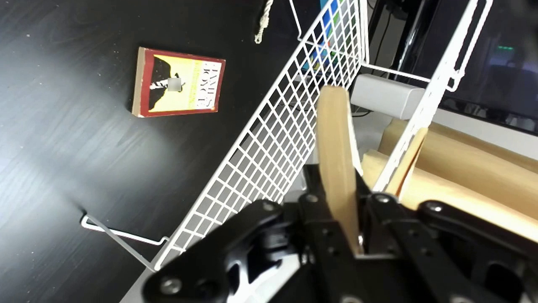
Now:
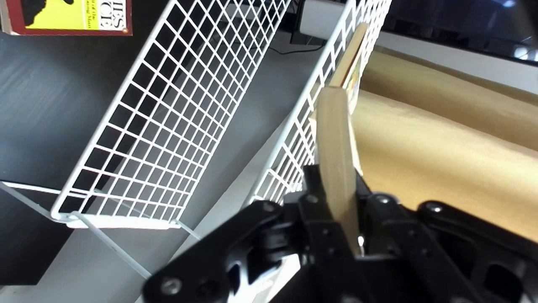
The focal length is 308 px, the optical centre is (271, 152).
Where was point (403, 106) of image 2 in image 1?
[451, 186]
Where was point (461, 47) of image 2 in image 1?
[510, 127]
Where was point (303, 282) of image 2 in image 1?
on the gripper
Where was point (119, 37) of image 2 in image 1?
[206, 112]
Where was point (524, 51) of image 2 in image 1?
out of view
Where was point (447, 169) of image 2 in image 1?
hidden
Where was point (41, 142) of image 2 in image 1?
[137, 196]
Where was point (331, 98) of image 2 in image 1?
moved
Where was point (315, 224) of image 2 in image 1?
on the gripper
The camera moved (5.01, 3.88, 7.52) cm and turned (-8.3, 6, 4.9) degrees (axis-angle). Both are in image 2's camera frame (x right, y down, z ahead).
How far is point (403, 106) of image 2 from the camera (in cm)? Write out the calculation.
Same point in image 1: (451, 186)
Lens distortion: small
With the camera's turn undone = (451, 186) rotated by (8.3, -6, -4.9) degrees = (410, 127)
Shift in y = 127 - 106 = 21 px
Pixels from centre = 127 - 152 = -25 px
Depth = (focal length * move down - pixels from centre * move ahead) / shift = (308 * 3.88 - (-25) * 7.52) / 21 = (1195.04 - (-188)) / 21 = 1383.04 / 21 = 65.9 cm
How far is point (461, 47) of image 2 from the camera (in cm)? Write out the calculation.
Same point in image 1: (510, 127)
Lens distortion: small
With the camera's turn undone = (510, 127) rotated by (8.3, -6, -4.9) degrees = (463, 66)
Shift in y = 66 - 47 = 19 px
Pixels from centre = 66 - 152 = -86 px
Depth = (focal length * move down - pixels from centre * move ahead) / shift = (308 * 3.88 - (-86) * 7.52) / 19 = (1195.04 - (-646.72)) / 19 = 1841.76 / 19 = 96.9 cm
